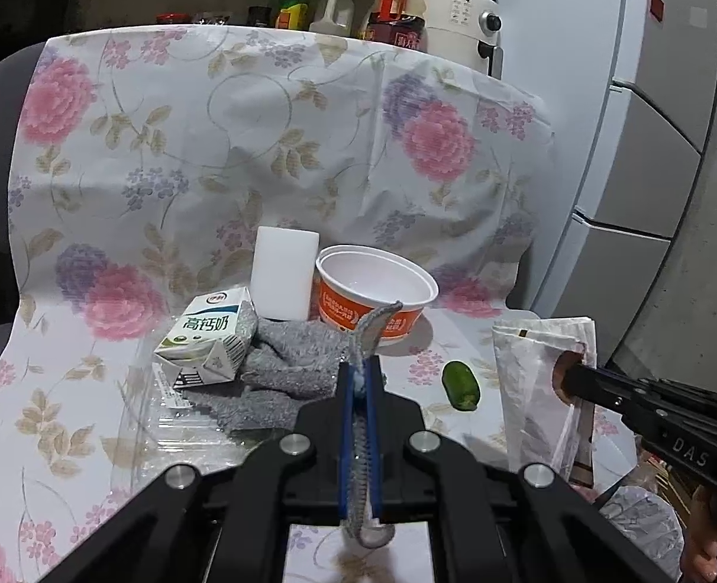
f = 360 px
Operator: how far between the surface at x=630, y=440 and the surface at x=303, y=350
1) 58 centimeters
2) 27 centimeters
3) 40 centimeters
Robot: 3) 40 centimeters
Operator: what's the real distance the surface at x=290, y=386 to the surface at x=455, y=139
1) 39 centimeters
2) 88 centimeters
3) 26 centimeters
4) 58 centimeters
Robot: 1) 39 centimeters
Operator: How far is the surface at x=467, y=417 from where the picture was taken?
1) 49 centimeters
2) 35 centimeters
Robot: 2) 35 centimeters
Operator: As seen in the photo, which lies farther from the camera: the surface at x=647, y=125 or the surface at x=290, y=386?
1) the surface at x=647, y=125
2) the surface at x=290, y=386
Robot: 1) the surface at x=647, y=125
